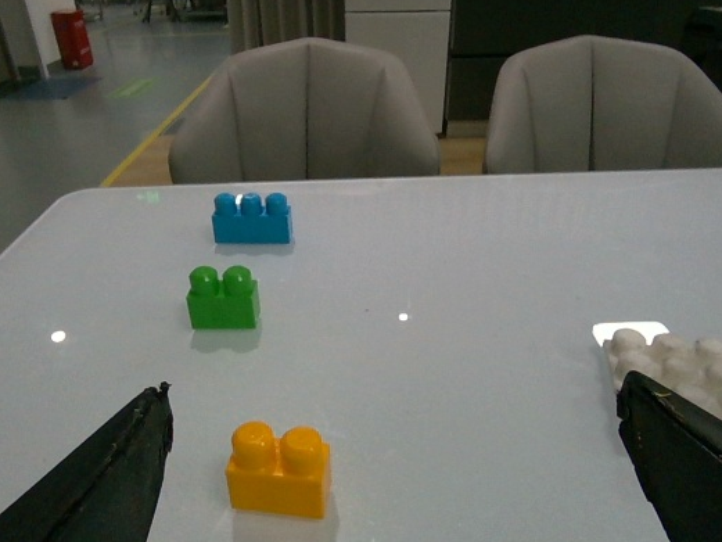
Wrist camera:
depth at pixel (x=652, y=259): 0.668 m
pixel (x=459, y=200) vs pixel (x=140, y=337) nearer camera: Pixel (x=140, y=337)
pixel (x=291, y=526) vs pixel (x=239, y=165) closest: Pixel (x=291, y=526)
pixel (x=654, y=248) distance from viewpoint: 0.692 m
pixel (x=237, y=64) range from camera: 1.016 m
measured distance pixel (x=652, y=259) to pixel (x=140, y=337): 0.581 m
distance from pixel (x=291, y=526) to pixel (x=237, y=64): 0.877 m
